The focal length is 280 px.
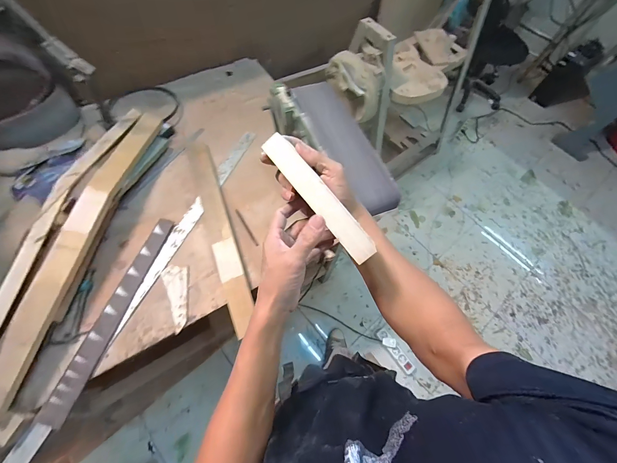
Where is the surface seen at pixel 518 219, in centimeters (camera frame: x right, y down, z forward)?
(130.2, -7.6, 173.9)

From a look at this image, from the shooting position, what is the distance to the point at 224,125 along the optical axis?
3.367 feet

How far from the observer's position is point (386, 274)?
0.399 m

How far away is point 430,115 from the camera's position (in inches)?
78.31

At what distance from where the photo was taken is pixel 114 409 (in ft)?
3.737

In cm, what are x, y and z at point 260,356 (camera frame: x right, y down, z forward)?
(-5.6, 14.5, 32.6)

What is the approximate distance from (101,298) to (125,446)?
81.4 centimetres

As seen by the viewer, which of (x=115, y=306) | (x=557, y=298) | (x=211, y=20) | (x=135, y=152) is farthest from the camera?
(x=557, y=298)

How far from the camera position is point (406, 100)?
119.9 cm

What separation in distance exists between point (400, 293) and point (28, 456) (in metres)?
0.780

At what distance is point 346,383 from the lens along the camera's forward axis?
0.411m

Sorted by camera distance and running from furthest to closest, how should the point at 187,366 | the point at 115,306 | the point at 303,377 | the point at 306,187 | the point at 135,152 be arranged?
the point at 187,366, the point at 135,152, the point at 115,306, the point at 303,377, the point at 306,187

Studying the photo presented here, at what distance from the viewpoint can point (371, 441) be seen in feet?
0.911

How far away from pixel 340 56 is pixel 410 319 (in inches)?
38.87

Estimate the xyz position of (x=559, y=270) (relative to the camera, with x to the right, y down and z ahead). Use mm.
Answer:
(1455, 227, 1625)

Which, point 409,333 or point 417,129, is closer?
point 409,333

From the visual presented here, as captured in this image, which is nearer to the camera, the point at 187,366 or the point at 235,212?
the point at 235,212

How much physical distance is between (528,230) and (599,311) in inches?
21.52

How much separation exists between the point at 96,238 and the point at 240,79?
2.561 ft

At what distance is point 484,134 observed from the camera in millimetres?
1959

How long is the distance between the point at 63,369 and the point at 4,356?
0.106 meters

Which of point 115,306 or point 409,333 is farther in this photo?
point 115,306

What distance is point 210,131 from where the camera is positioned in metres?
0.995
